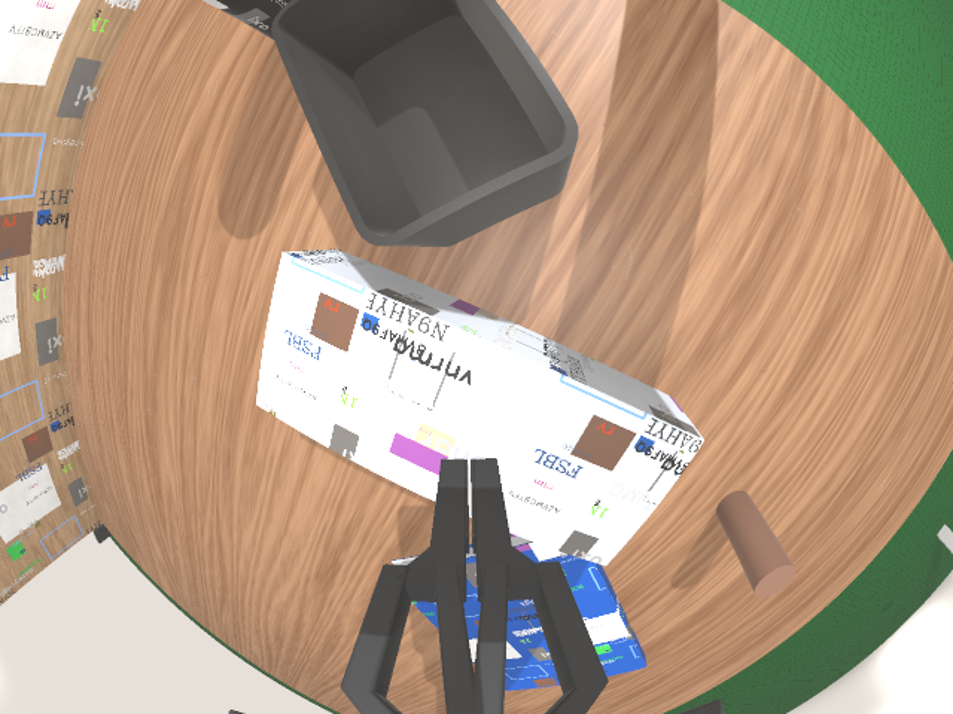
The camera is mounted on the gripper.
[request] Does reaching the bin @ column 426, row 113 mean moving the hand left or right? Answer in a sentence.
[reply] Relative to my fingers, the bin @ column 426, row 113 is on my left.
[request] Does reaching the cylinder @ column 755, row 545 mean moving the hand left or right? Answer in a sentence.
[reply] Relative to my fingers, the cylinder @ column 755, row 545 is on my right.
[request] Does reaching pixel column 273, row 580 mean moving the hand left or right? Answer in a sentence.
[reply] Relative to my fingers, pixel column 273, row 580 is on my left.
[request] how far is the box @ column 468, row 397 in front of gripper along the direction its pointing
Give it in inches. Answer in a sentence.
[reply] The remaining forward travel before the fingers are even with the box @ column 468, row 397 is 0.6 in.
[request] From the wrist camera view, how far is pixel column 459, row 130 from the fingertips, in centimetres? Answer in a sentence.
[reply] The gap between the jaw tips and pixel column 459, row 130 is about 14.8 cm.
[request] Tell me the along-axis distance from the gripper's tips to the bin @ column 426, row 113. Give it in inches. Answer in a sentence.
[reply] The axial distance from the jaws to the bin @ column 426, row 113 is 3.7 in.
